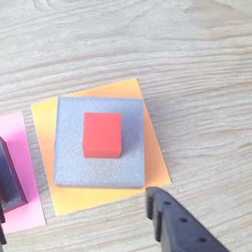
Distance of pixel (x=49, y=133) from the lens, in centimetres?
29.1
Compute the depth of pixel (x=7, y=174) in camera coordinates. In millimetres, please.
249
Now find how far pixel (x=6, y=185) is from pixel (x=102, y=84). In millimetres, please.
155
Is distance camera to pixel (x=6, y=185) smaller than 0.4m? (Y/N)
Y.
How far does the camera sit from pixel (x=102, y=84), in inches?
12.4
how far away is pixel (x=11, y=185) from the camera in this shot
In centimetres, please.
24.5
